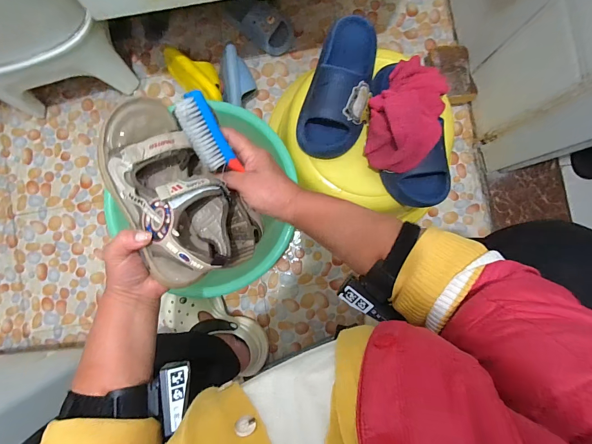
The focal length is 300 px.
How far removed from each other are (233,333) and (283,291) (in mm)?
154

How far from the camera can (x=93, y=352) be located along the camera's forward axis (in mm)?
318

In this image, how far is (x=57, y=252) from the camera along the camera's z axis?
0.761 m

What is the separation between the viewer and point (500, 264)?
0.287 meters

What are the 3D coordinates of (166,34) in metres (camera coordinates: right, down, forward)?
(-0.336, -0.489, 0.790)

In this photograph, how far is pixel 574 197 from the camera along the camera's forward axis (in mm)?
735

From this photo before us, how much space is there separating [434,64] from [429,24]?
5.04 inches

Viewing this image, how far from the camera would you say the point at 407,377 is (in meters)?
0.193

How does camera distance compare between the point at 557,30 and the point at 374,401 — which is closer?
the point at 374,401

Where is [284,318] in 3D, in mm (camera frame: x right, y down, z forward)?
(-28, 240, 752)

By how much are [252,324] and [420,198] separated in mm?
463

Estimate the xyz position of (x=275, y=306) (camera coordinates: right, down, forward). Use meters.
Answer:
(-0.051, 0.211, 0.754)

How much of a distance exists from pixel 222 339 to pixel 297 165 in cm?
39.0

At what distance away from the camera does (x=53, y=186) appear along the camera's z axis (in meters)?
0.776

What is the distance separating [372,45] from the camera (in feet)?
1.876

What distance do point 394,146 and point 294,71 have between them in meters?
0.409

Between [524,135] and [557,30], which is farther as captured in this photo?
[524,135]

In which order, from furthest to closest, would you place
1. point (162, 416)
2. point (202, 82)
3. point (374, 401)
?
point (202, 82) → point (162, 416) → point (374, 401)

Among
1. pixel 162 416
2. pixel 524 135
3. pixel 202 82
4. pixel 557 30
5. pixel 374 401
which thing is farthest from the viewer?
pixel 202 82

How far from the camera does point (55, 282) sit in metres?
0.755

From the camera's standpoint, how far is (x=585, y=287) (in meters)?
0.334

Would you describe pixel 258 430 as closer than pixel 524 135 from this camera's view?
Yes

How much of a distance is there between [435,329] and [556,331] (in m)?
0.105
